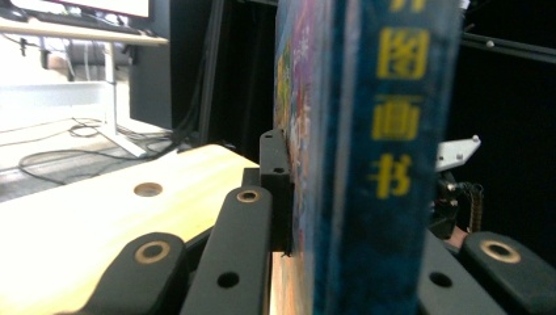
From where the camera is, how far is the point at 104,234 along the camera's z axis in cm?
38.8

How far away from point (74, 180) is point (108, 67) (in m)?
0.754

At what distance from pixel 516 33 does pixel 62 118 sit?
8.660ft

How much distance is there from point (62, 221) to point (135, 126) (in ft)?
6.392

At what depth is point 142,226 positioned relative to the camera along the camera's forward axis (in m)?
0.416

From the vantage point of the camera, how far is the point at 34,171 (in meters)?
1.460

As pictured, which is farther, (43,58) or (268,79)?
(43,58)

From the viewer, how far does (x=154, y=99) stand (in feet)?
6.098

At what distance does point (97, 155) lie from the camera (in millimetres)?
1718

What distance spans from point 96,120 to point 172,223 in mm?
2129

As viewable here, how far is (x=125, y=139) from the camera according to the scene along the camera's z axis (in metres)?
1.952

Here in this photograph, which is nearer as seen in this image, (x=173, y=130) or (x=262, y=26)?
(x=262, y=26)

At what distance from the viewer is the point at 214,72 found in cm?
156.5

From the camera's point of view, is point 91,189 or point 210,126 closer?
point 91,189

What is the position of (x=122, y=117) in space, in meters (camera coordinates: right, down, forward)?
(-1.210, -0.310, 2.221)

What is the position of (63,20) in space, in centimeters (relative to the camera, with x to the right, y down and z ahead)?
(-104.0, -66.7, 137.5)

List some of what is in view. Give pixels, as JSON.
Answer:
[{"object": "book", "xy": [366, 163]}]

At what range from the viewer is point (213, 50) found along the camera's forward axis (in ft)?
4.980
